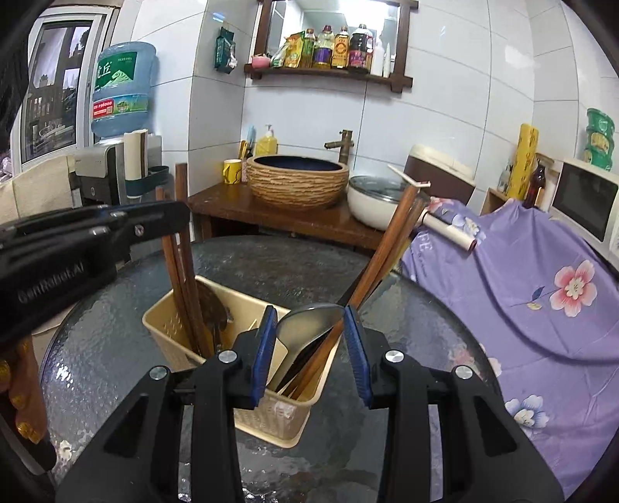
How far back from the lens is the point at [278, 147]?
1.106 m
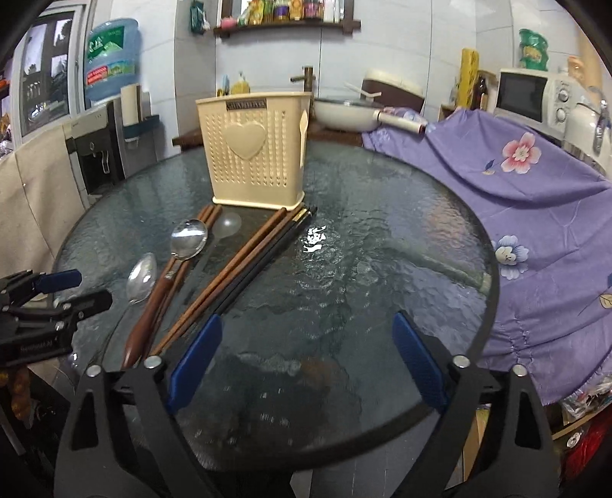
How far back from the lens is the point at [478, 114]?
0.673 m
